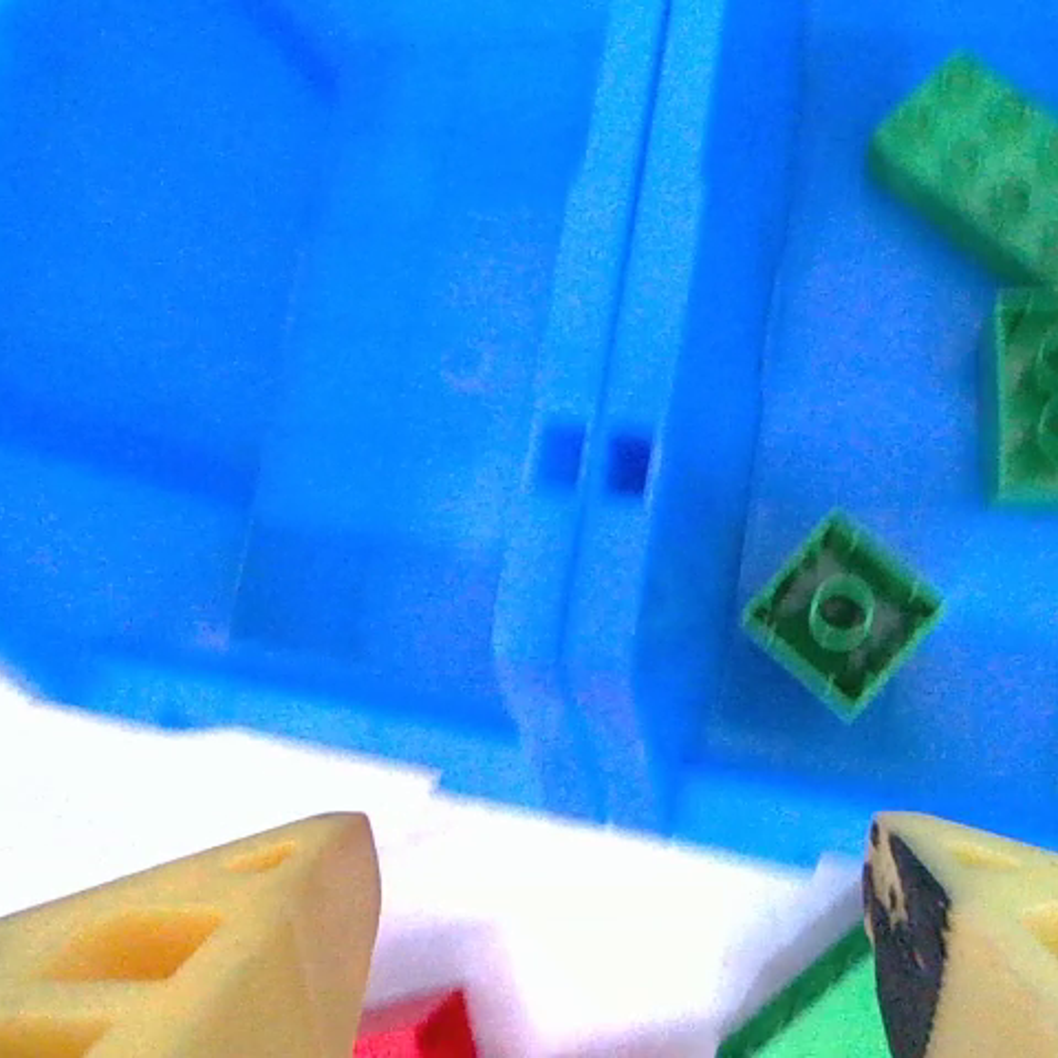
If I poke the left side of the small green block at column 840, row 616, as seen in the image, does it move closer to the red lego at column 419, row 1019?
no

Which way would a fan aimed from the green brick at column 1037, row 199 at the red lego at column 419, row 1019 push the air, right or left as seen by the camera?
left

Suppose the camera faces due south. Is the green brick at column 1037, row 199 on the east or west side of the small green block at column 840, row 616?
west

